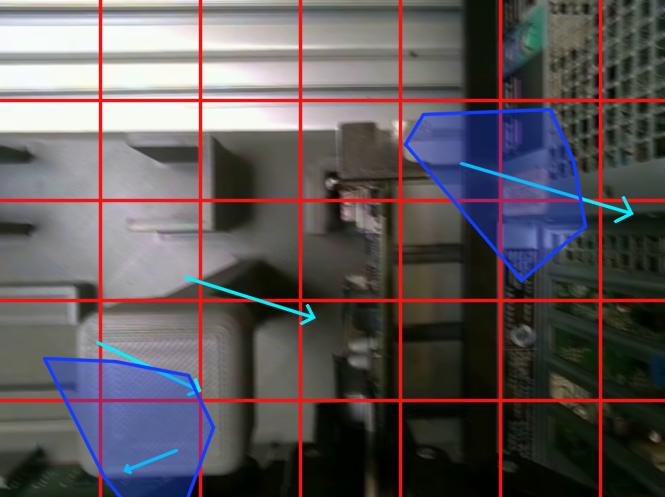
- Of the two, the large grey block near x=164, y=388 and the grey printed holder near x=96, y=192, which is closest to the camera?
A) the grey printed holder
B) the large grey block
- B
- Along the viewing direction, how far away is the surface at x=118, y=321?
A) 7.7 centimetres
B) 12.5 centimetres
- A
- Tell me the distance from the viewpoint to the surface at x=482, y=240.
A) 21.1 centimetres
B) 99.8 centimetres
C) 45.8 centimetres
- A
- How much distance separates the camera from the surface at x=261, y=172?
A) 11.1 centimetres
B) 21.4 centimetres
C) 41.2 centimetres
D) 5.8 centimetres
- B
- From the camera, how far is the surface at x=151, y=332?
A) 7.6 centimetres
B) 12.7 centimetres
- A
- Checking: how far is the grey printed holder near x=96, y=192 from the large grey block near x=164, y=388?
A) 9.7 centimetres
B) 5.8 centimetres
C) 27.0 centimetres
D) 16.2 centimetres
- D
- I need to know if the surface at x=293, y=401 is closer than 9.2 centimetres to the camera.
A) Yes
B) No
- B
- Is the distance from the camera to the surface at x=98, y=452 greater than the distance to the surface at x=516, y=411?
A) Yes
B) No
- B
